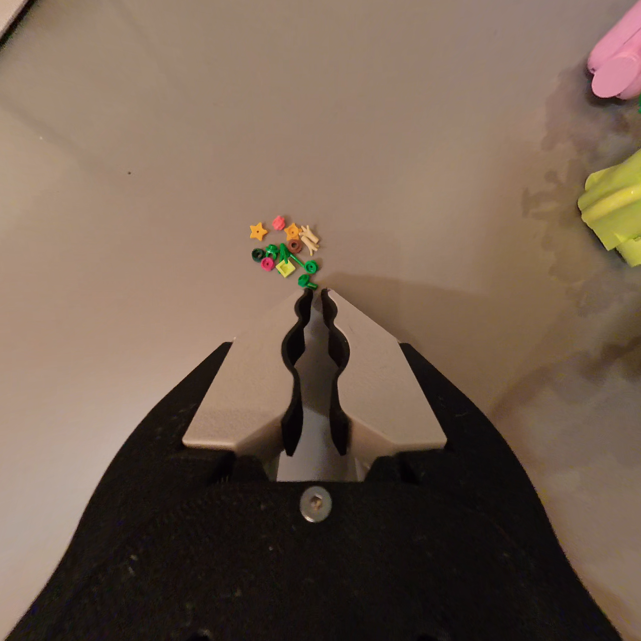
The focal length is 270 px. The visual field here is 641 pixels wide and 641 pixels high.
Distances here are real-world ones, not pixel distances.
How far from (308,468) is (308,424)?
2.4 cm

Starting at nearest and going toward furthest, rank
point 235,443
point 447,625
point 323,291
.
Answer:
point 447,625 → point 235,443 → point 323,291

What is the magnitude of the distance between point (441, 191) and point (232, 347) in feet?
0.47

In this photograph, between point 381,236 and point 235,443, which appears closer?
point 235,443

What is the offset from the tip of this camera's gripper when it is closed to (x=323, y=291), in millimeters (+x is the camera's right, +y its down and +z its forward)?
(1, 0, -18)

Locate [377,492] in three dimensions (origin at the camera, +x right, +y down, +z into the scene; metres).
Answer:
(0.011, 0.033, 0.052)

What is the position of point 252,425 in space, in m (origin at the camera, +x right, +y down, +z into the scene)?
(-0.017, 0.027, 0.068)

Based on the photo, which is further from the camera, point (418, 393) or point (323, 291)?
point (323, 291)

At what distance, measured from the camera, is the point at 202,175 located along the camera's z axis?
6.18 inches

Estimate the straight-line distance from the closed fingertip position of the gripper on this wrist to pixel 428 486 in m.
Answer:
0.11

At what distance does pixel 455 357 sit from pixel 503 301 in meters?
0.04

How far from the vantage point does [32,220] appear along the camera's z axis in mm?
158

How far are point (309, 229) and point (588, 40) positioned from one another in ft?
0.64

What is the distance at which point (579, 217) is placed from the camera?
0.15 m

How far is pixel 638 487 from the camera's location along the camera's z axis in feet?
0.49

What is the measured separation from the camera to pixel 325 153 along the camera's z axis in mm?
156

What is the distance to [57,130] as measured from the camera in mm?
159

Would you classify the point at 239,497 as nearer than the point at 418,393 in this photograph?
Yes

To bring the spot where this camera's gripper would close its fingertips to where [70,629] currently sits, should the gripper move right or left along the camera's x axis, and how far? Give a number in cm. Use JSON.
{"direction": "left", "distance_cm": 3.5}

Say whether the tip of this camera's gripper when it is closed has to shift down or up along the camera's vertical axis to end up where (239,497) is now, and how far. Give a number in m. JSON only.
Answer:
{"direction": "down", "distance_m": 0.048}

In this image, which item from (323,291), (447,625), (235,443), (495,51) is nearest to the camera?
(447,625)

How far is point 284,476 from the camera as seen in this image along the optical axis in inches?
5.99

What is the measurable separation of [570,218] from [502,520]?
0.579ft

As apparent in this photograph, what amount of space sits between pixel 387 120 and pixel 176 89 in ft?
0.41

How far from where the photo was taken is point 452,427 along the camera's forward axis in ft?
0.22

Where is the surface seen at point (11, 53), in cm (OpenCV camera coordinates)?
(-18.3, -15.9, 16.0)

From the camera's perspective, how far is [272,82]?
0.517ft
